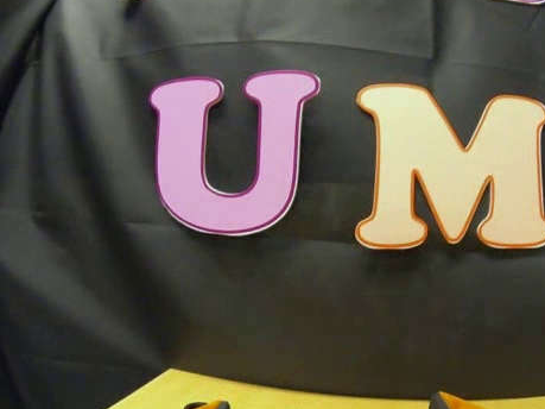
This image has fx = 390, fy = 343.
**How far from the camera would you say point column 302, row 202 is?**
Depth: 61.0 cm.

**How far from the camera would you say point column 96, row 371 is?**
Depth: 63.5 cm.

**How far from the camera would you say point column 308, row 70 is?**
Depth: 62.6 cm.

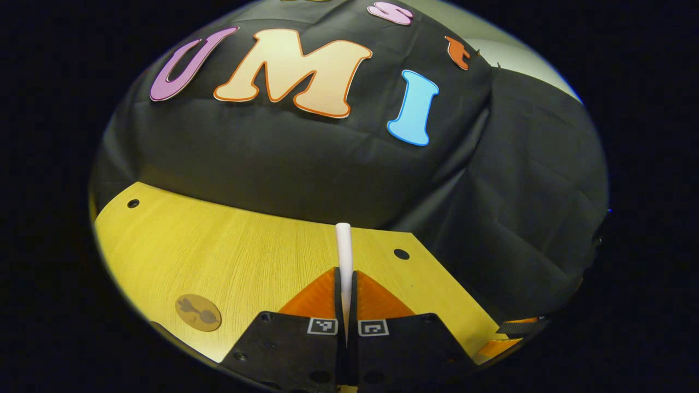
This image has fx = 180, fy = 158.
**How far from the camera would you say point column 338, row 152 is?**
Depth: 44.9 cm.

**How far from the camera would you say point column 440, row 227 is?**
Depth: 67.0 cm.

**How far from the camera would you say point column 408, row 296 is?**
Depth: 32.5 cm.

